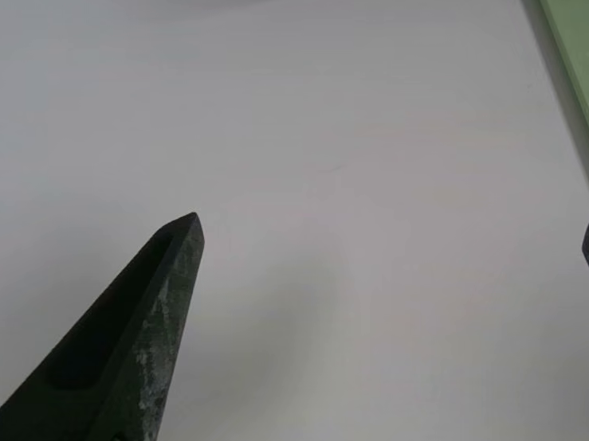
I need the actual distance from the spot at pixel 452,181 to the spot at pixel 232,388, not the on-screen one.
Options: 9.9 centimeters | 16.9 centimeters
16.9 centimeters

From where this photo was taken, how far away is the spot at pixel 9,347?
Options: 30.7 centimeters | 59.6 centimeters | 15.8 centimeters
30.7 centimeters

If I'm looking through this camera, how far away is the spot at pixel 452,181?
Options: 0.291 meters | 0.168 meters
0.291 meters

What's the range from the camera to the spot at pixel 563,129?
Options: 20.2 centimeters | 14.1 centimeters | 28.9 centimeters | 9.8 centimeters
28.9 centimeters

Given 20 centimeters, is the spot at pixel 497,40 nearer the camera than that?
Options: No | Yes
No

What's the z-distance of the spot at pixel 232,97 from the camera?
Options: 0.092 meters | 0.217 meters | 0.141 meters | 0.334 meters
0.334 meters

